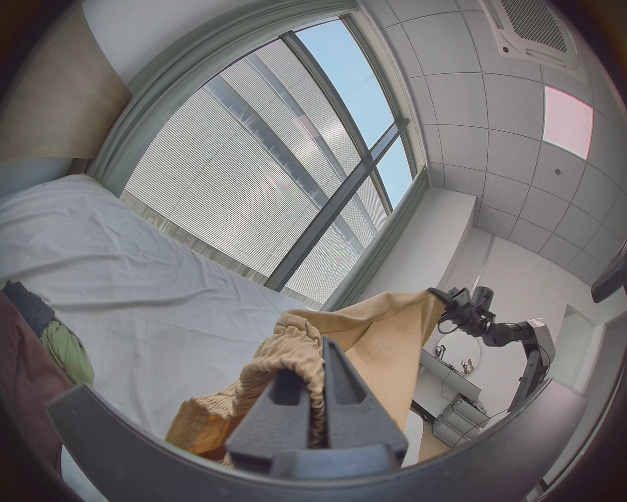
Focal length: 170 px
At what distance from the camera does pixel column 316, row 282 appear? About 1.80 metres.
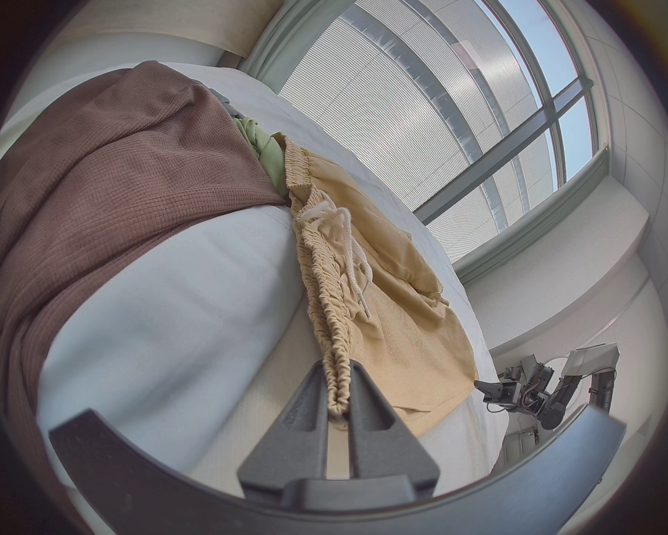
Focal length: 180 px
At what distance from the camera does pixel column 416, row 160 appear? About 1.08 metres.
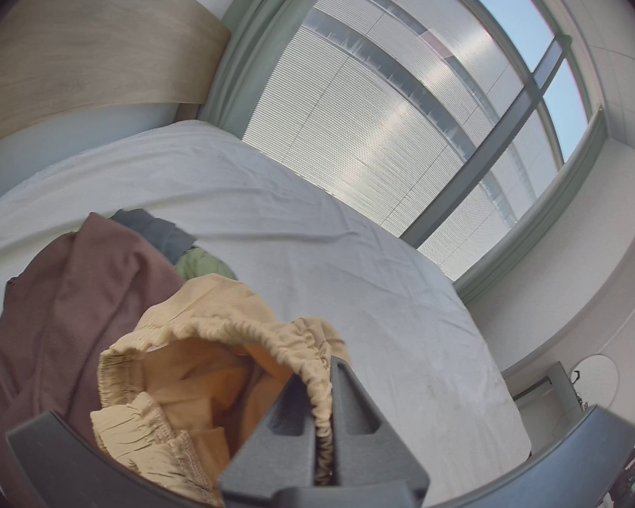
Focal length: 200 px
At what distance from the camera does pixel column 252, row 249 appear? About 0.40 metres.
